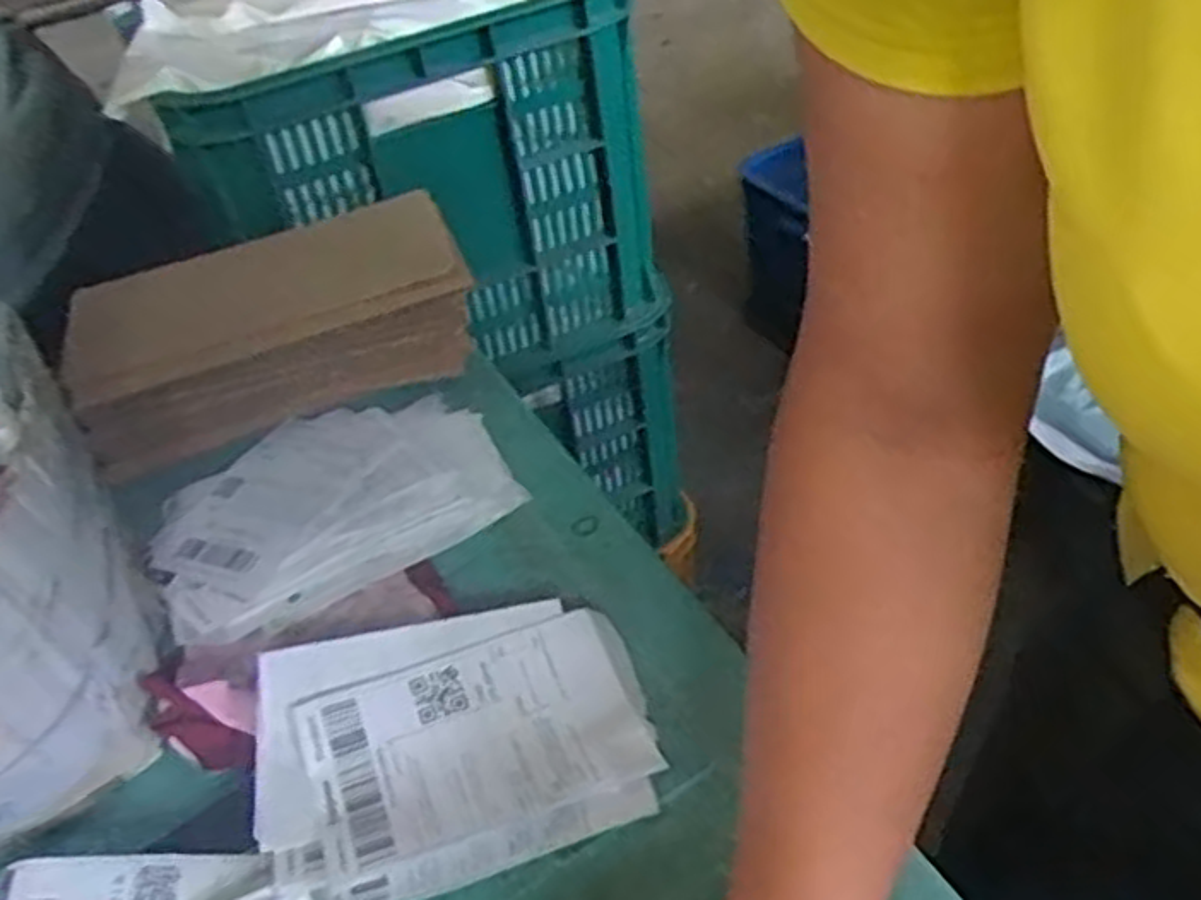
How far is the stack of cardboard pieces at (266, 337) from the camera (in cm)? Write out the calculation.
Edge pixels: (67, 395), (466, 266)
Actual span ≈ 28.1 cm
Apparent span = sqrt((466 - 67)^2 + (395 - 266)^2) = 419 px
Focal length ≈ 1030 px
Distance from the camera = focal length * actual span / apparent span = 1030 * 28.1 / 419 = 69.1 cm
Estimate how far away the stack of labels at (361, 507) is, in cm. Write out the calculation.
Edge pixels: (161, 594), (489, 432)
Actual span ≈ 22.1 cm
Apparent span = sqrt((489 - 161)^2 + (594 - 432)^2) = 366 px
Distance from the camera = focal length * actual span / apparent span = 1030 * 22.1 / 366 = 62.2 cm
